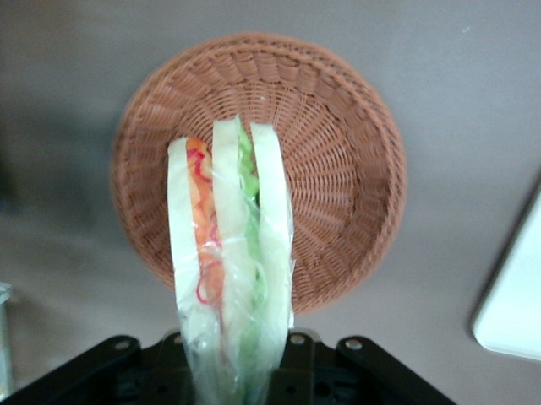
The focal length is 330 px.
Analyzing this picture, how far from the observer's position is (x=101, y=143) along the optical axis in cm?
36.9

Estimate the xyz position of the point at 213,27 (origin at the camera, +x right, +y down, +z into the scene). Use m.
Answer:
(-0.059, -0.180, 0.326)

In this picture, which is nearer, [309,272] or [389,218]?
[389,218]

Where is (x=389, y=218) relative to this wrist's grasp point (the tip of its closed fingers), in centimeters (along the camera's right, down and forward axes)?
(12.7, -4.0, 16.1)

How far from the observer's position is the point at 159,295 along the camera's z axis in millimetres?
432

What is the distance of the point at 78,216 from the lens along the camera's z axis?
0.40m

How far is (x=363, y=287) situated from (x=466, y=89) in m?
0.25

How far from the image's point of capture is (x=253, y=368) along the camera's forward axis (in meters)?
0.10

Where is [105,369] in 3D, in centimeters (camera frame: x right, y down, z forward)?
(-5.1, 5.0, 9.9)

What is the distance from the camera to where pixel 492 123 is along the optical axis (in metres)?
0.34

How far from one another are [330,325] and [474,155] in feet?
0.89

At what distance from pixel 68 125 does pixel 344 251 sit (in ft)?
1.11

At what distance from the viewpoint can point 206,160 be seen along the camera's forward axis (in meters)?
0.12

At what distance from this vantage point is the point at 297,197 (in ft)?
1.19

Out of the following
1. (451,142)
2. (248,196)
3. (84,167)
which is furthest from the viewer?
(84,167)

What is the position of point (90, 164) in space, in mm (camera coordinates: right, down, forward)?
(-212, -49, 377)

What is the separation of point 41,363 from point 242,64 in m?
0.51

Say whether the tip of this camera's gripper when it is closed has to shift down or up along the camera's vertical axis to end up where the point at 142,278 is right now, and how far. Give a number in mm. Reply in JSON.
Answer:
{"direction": "down", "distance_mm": 41}

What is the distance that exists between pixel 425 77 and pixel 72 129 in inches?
15.16

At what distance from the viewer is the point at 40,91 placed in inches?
13.91

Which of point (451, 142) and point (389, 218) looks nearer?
point (389, 218)

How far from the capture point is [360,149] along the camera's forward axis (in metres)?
0.34

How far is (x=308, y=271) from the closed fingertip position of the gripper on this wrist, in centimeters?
22.7

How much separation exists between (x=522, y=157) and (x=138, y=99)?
15.94 inches

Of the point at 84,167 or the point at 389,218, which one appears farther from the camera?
the point at 84,167

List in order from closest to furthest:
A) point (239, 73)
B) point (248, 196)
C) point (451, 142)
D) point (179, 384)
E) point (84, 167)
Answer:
1. point (179, 384)
2. point (248, 196)
3. point (239, 73)
4. point (451, 142)
5. point (84, 167)

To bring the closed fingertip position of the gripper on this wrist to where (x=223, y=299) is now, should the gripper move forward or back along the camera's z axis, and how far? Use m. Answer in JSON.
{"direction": "back", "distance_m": 0.061}
